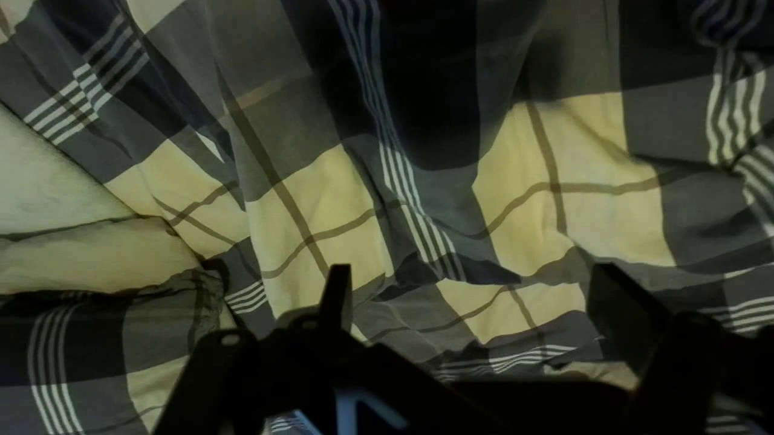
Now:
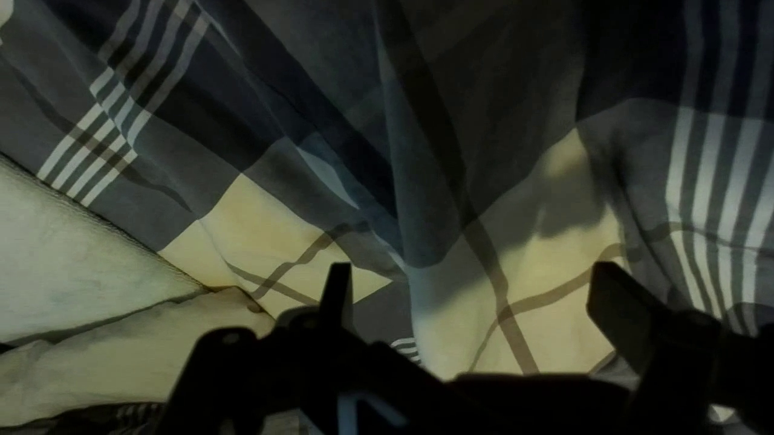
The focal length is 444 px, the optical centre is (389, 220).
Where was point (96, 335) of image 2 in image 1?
[50, 237]
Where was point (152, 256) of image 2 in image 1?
[99, 186]
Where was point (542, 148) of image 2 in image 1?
[318, 151]
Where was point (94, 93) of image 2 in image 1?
[75, 75]
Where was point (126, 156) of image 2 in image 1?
[90, 116]
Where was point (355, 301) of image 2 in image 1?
[243, 235]
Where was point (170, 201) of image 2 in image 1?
[118, 150]
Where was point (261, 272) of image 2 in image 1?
[177, 206]
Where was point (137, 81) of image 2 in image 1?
[105, 75]
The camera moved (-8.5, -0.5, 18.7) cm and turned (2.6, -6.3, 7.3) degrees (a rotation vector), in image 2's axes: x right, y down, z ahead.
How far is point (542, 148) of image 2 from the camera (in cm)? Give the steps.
Match in image 1: (318, 151)
Lens distortion: small
With the camera's turn undone = (318, 151) rotated by (-2.6, 6.3, -7.3) degrees = (361, 179)
Parallax in x = 361 - 542 = -181 px
Pixels from centre = 361 - 389 = -28 px
Depth = (focal length * move right - pixels from centre * move ahead) / parallax = (444 * (-8.5) - (-28) * 18.7) / (-181) = (-3774 - (-523.6)) / (-181) = -3250.4 / (-181) = 18.0 cm
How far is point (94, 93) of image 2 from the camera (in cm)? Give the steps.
Match in image 1: (75, 75)
Lens distortion: small
With the camera's turn undone = (75, 75) rotated by (-2.6, 6.3, -7.3) degrees = (133, 141)
Parallax in y = 141 - 93 = 48 px
Pixels from centre = 141 - 220 = -79 px
Depth = (focal length * move down - pixels from centre * move ahead) / parallax = (444 * (-0.5) - (-79) * 18.7) / 48 = (-222 - (-1477.3)) / 48 = 1255.3 / 48 = 26.2 cm
